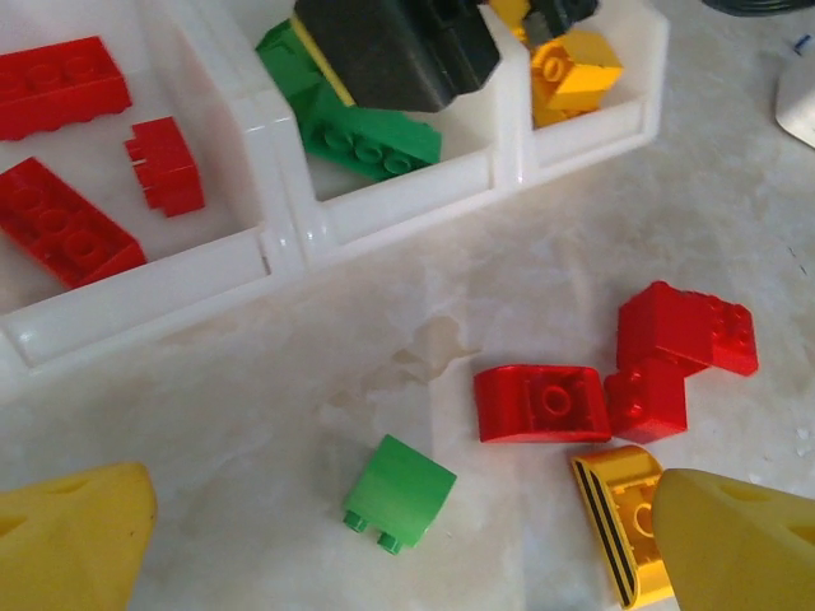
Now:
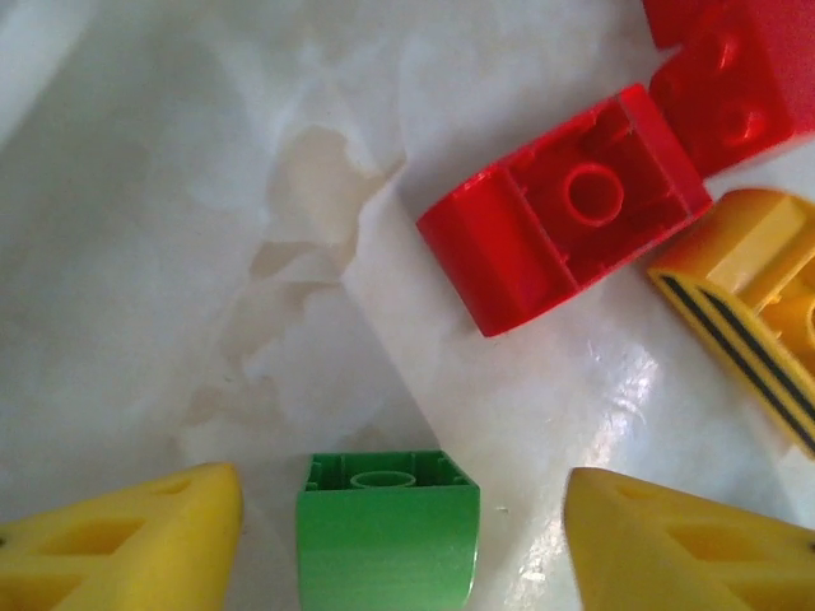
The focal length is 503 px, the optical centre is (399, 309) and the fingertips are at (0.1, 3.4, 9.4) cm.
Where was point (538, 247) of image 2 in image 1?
[522, 407]
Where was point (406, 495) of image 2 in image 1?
[421, 461]
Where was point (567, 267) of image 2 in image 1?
[532, 421]
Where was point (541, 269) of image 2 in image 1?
[520, 417]
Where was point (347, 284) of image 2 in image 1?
[430, 386]
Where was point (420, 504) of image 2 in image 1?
[423, 471]
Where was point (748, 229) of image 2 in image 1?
[623, 456]
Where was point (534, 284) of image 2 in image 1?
[514, 422]
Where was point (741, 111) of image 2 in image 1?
[633, 401]
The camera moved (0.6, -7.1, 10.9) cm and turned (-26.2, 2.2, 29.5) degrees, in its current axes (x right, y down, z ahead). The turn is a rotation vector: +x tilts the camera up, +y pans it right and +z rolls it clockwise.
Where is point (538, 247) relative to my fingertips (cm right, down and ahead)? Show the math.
Match in image 1: (522, 407)
Lens distortion: small
Corrected for the turn = (522, 407) rotated by (26.2, -2.2, -29.5) degrees = (480, 111)
Disparity in y = 111 - 247 = -136 px
Pixels from centre = 111 - 309 = -198 px
Depth = (focal length * move down - pixels from centre * move ahead) / disparity = (503 * (-7.1) - (-198) * 10.9) / (-136) = (-3571.3 - (-2158.2)) / (-136) = -1413.1 / (-136) = 10.4 cm
Right of the camera = (x - centre x) * depth / focal length = (538 - 399) * 10.4 / 503 = 2.9 cm
Down from the camera = (y - centre y) * depth / focal length = (247 - 309) * 10.4 / 503 = -1.3 cm
From the fingertips = (right, down, depth) - fingertips = (2.9, -1.3, 10.4) - (0.1, 3.4, 9.4) = (2.8, -4.7, 1.0) cm
Would the fingertips close on that exact spot? no
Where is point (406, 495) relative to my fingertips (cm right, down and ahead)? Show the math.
Match in image 1: (421, 461)
Lens distortion: small
Corrected for the turn = (421, 461) rotated by (26.2, -2.2, -29.5) degrees = (414, 211)
Disparity in y = 211 - 495 = -284 px
Pixels from centre = 211 - 309 = -98 px
Depth = (focal length * move down - pixels from centre * move ahead) / disparity = (503 * (-7.1) - (-98) * 10.9) / (-284) = (-3571.3 - (-1068.2)) / (-284) = -2503.1 / (-284) = 8.8 cm
Right of the camera = (x - centre x) * depth / focal length = (406 - 399) * 8.8 / 503 = 0.1 cm
Down from the camera = (y - centre y) * depth / focal length = (495 - 309) * 8.8 / 503 = 3.3 cm
From the fingertips = (right, down, depth) - fingertips = (0.1, 3.3, 8.8) - (0.1, 3.4, 9.4) = (0.0, -0.1, -0.6) cm
Would the fingertips close on that exact spot? yes
